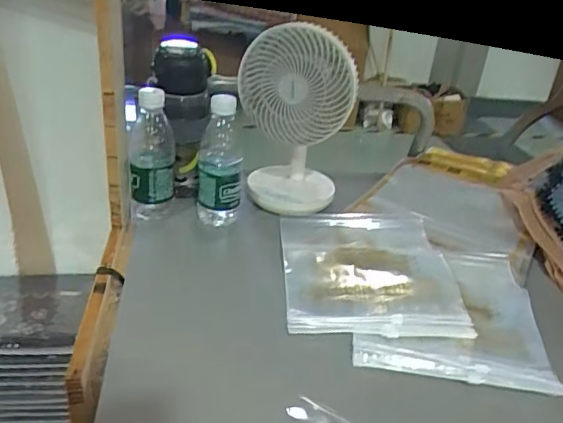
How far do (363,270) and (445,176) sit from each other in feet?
1.058

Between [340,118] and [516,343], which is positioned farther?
[340,118]

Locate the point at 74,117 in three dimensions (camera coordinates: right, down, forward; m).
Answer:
(-0.286, -0.130, 0.716)

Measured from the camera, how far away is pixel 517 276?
64.8cm

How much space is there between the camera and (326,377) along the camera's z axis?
507mm

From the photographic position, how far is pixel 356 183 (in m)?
0.867

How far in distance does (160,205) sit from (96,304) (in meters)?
0.194

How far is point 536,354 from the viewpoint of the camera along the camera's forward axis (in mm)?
528

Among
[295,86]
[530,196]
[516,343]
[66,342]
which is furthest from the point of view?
[530,196]

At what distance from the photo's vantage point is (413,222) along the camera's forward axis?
2.353ft

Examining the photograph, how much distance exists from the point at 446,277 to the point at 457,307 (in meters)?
0.058

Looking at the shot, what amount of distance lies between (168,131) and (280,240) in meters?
0.228

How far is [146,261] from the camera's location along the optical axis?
2.132 feet

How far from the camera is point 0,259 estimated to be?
745 millimetres

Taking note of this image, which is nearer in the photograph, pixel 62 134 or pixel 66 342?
pixel 66 342

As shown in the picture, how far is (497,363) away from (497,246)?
0.236 metres

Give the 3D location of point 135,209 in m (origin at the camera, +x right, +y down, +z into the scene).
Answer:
(-0.207, -0.003, 0.734)

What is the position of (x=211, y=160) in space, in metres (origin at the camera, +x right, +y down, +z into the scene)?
(-0.094, -0.069, 0.695)

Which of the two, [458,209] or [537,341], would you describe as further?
[458,209]

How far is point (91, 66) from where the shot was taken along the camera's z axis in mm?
564

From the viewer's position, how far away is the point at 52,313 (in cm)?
67.7

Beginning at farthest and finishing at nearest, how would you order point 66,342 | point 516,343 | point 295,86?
point 295,86 > point 66,342 > point 516,343

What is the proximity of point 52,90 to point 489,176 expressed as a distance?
2.266ft
